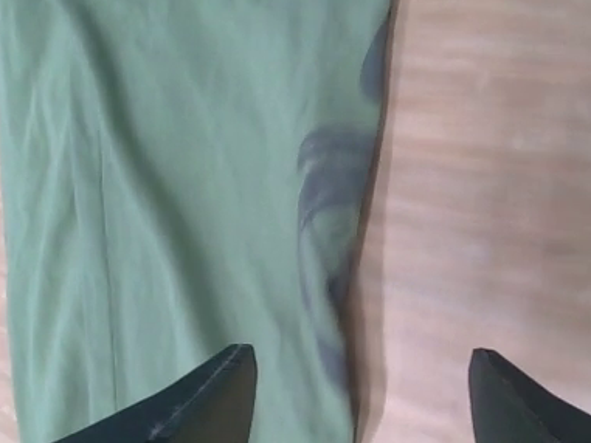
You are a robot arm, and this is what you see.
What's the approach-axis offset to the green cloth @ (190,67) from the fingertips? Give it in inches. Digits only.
5.3
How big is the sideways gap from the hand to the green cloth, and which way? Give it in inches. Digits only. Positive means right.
-2.7
